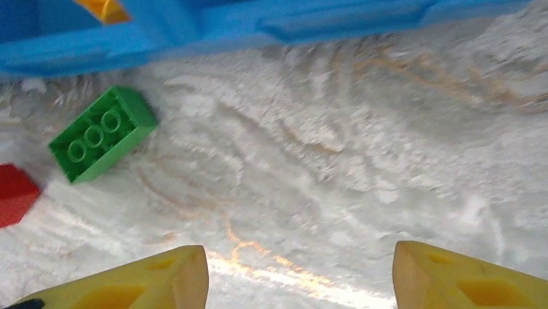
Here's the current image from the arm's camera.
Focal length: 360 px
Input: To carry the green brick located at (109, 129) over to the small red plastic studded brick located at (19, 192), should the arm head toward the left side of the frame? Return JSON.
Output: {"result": "yes"}
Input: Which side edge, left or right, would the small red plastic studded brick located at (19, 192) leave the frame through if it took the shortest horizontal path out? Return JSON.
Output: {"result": "left"}
